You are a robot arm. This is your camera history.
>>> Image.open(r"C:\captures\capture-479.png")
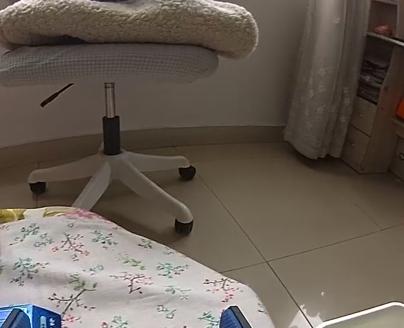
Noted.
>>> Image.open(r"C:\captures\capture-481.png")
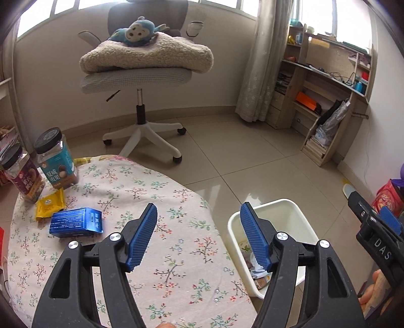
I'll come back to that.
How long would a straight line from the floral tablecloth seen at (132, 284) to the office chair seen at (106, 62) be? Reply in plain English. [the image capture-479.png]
distance from the floral tablecloth seen at (132, 284) to the office chair seen at (106, 62) is roughly 41.2 cm
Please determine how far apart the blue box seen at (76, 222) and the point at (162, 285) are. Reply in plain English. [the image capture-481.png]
The distance from the blue box seen at (76, 222) to the point at (162, 285) is 21.1 cm.
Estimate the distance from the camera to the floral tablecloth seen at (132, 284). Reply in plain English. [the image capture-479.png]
The camera sees the floral tablecloth seen at (132, 284) at a depth of 34.1 cm.
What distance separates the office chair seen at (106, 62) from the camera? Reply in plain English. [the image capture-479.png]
The office chair seen at (106, 62) appears at a camera distance of 55.5 cm.
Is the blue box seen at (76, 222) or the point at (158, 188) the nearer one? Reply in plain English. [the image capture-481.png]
Of the blue box seen at (76, 222) and the point at (158, 188), the lower depth value goes to the blue box seen at (76, 222).
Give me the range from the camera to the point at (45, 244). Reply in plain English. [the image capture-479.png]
The depth of the point at (45, 244) is 38.1 cm.
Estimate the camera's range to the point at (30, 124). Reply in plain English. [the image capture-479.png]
The point at (30, 124) appears at a camera distance of 110.7 cm.
